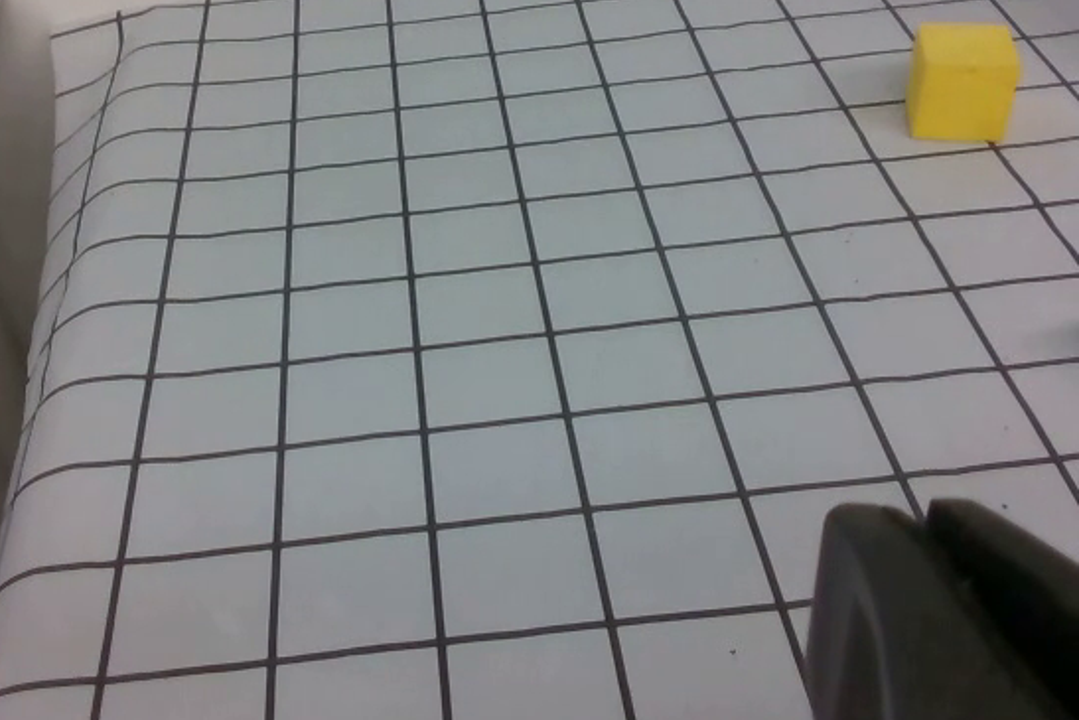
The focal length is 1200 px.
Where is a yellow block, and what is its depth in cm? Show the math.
Pixel: (963, 81)
Edges: (960, 140), (965, 23)
Apparent size = sqrt((965 - 960)**2 + (140 - 23)**2) = 117 px
True size ~ 5.3 cm
Depth = focal length * true size / apparent size = 1200 * 5.3 / 117 = 54.4 cm
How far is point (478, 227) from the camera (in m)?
0.520
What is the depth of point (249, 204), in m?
0.542
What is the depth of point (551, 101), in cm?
59.5
